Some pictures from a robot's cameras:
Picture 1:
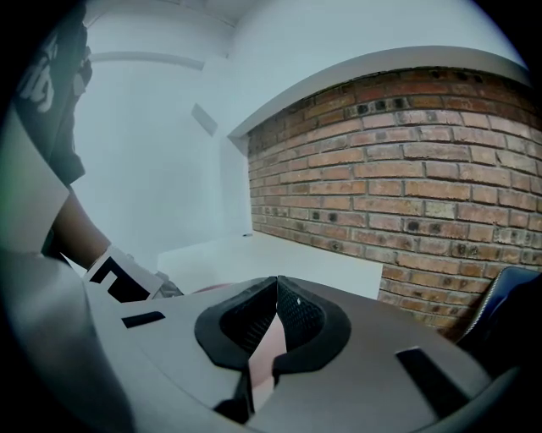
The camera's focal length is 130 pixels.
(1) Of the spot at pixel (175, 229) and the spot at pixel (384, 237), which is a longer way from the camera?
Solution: spot at pixel (175, 229)
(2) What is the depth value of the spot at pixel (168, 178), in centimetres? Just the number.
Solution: 60.5
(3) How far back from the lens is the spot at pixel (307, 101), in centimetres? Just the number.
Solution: 46.9
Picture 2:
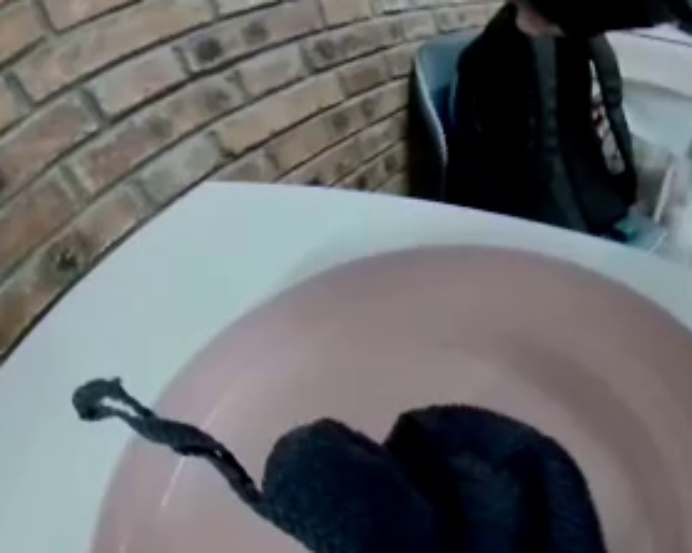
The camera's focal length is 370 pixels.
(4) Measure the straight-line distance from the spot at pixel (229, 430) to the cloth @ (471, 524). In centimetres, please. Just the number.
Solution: 13.9
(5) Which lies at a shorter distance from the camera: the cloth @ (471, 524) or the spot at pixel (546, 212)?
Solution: cloth @ (471, 524)
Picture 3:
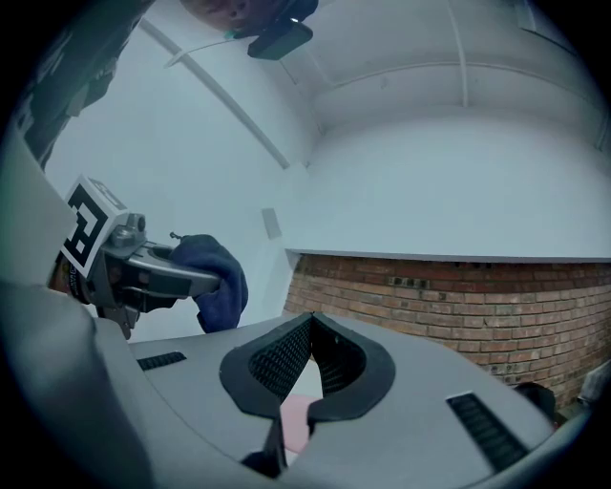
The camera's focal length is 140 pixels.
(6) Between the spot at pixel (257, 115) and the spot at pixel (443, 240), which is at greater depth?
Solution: spot at pixel (257, 115)
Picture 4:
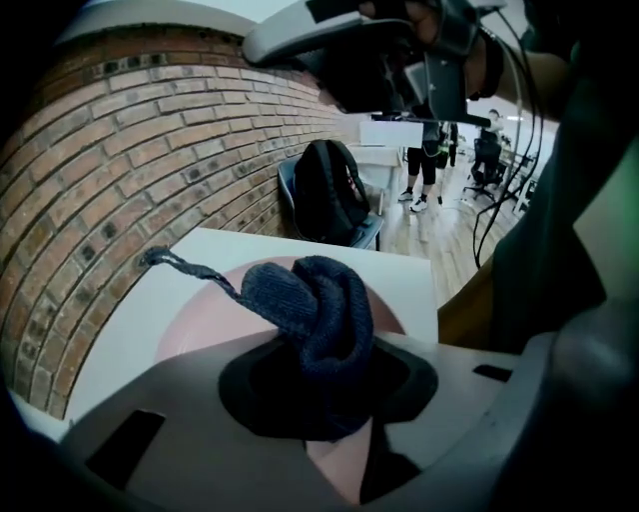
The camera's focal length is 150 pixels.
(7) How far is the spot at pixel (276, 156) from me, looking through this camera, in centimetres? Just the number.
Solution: 66.2
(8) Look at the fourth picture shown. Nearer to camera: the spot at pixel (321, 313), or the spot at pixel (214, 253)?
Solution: spot at pixel (321, 313)
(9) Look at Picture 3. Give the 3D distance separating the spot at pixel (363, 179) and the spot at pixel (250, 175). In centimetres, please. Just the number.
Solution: 87.2
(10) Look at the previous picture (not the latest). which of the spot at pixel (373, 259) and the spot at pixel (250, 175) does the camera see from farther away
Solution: spot at pixel (250, 175)
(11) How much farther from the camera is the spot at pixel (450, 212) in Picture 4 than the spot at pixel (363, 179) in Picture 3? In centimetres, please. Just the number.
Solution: 70.4
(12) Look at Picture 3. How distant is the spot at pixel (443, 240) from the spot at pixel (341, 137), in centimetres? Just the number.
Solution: 160.5
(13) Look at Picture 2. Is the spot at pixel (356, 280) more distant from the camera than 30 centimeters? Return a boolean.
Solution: False
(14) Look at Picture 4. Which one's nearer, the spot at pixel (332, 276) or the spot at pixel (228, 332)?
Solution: spot at pixel (332, 276)
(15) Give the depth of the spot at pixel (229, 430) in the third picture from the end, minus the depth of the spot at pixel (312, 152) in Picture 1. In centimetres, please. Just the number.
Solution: -33.4
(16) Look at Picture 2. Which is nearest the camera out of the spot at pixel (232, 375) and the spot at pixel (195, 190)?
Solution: spot at pixel (232, 375)
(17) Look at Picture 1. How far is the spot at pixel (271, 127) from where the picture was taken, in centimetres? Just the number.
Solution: 65.3
